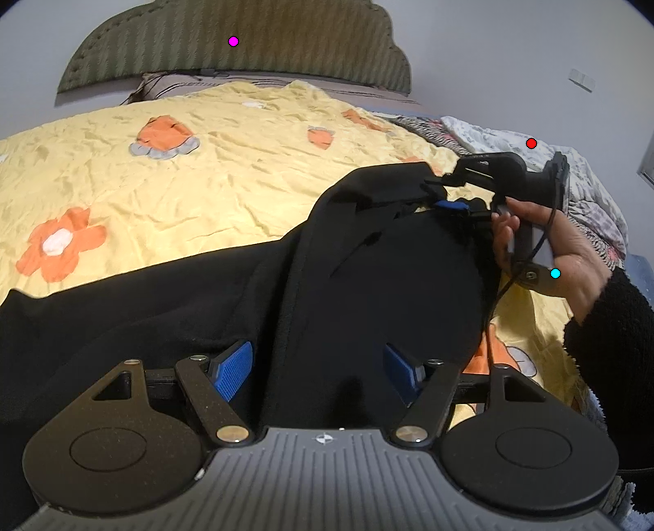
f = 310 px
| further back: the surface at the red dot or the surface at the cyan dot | the surface at the red dot |
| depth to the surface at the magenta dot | 1055 millimetres |
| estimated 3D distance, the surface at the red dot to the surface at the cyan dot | 945 millimetres |
